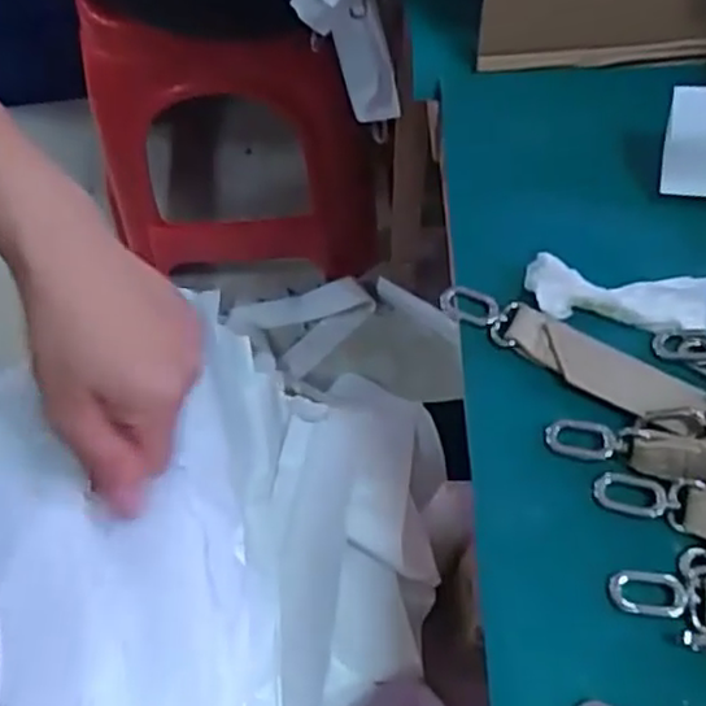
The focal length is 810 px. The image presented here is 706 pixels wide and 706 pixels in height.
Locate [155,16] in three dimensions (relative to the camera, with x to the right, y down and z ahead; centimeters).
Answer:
(-21.7, -36.8, 84.9)

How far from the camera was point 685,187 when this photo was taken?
0.422 metres

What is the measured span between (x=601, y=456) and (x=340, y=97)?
25.23 inches

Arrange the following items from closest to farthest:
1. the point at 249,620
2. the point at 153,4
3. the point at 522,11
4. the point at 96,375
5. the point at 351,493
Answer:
the point at 96,375
the point at 249,620
the point at 522,11
the point at 351,493
the point at 153,4

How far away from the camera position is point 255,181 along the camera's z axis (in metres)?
1.466

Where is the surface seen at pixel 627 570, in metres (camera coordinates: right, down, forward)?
(0.114, 0.089, 0.357)

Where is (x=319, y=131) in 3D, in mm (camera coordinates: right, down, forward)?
(-41, -271, 972)

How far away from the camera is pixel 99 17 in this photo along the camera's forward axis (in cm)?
88.6

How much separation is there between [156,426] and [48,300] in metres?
0.070

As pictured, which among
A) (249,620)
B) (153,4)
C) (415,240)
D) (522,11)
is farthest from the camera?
(415,240)

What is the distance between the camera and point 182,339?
1.174ft

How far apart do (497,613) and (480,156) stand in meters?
0.274

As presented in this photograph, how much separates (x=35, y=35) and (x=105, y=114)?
0.415ft

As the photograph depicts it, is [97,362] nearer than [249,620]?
Yes

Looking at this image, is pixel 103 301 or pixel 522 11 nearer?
pixel 103 301

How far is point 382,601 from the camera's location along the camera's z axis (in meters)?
0.487

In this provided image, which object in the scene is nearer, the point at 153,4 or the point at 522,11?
the point at 522,11

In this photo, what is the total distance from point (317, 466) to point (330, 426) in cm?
3.3

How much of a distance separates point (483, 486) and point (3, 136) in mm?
269

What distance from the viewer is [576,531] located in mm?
369

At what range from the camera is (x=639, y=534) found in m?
0.364

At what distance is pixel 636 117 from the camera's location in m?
0.456

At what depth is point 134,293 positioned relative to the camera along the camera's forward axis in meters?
0.356
